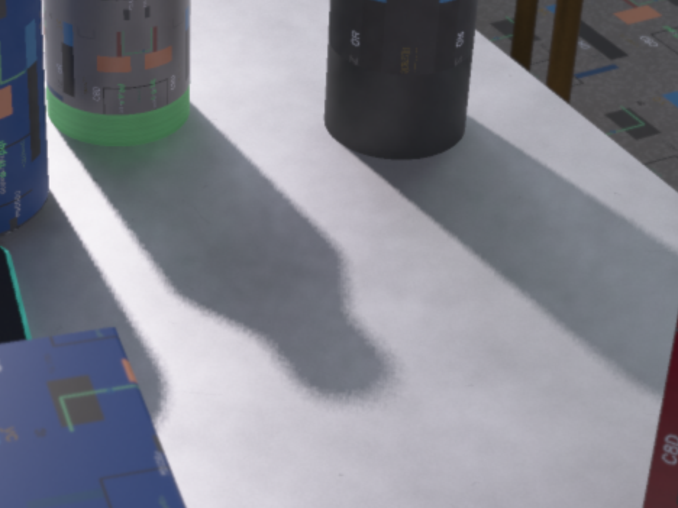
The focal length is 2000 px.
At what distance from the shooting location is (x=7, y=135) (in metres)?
0.737

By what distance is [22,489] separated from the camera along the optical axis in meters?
0.348

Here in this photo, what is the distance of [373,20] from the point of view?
790 millimetres

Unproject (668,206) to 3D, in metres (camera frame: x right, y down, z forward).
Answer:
(0.132, -0.019, 0.805)

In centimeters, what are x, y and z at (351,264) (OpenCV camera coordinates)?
(0.5, 0.4, 76.1)

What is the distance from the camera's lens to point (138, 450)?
35.9cm

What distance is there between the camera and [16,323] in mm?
706

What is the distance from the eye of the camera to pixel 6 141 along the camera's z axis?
73.8 centimetres

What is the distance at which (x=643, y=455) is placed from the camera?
67.7 cm

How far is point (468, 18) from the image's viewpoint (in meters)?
0.802

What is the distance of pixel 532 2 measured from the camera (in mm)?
2466
